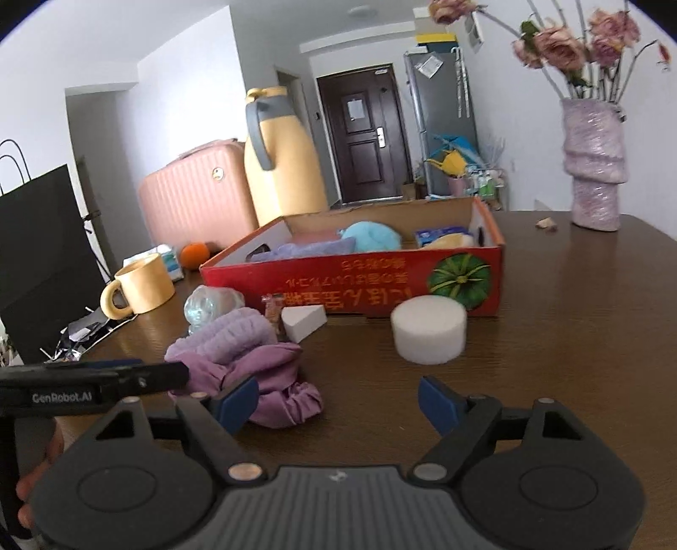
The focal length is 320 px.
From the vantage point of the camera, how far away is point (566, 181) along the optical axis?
895 millimetres

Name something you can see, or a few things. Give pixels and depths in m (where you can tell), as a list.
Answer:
- box (360, 279): 0.293 m
- white round sponge (428, 334): 0.227 m
- black bag (38, 262)
- scrunchie (275, 381): 0.211 m
- white wedge sponge (303, 322): 0.303 m

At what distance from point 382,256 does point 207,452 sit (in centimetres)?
23.4

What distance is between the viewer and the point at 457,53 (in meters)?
2.080

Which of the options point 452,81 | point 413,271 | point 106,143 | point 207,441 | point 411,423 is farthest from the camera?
point 106,143

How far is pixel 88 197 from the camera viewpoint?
3.132 metres

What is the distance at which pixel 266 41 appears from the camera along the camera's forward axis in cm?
257.1

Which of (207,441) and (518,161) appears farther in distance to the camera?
(518,161)

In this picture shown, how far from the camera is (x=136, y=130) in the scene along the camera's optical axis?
266.3 cm

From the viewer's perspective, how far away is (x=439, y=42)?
214.8 cm

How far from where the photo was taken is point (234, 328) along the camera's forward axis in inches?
10.53

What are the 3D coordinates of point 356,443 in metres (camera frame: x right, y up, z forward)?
(0.011, -0.088, 0.187)

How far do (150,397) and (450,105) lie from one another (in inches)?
123.76

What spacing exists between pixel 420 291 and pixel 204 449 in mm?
244

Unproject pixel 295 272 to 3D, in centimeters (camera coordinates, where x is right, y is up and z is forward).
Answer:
(-4.3, 3.1, 30.9)

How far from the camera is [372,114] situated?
4.068 metres

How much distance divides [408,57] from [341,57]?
6.857 ft

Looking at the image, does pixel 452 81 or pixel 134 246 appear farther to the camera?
pixel 134 246
